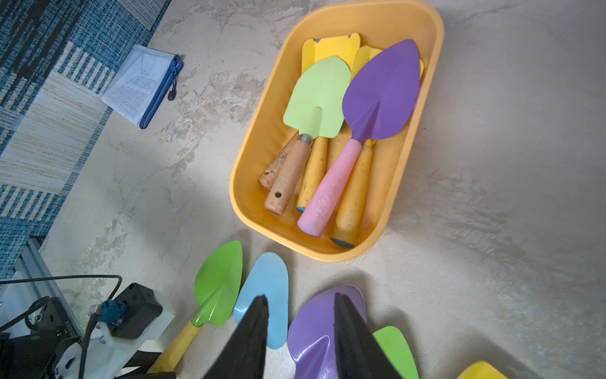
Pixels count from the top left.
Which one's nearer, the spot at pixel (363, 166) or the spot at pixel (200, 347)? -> Should be the spot at pixel (363, 166).
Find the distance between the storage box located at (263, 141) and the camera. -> Maybe 25.4 cm.
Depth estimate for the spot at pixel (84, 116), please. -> It's 53.9 cm away.
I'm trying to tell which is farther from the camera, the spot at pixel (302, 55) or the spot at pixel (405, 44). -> That would be the spot at pixel (302, 55).
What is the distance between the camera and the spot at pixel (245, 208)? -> That's 22.9 cm.
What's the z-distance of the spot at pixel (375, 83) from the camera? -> Approximately 23.1 cm.
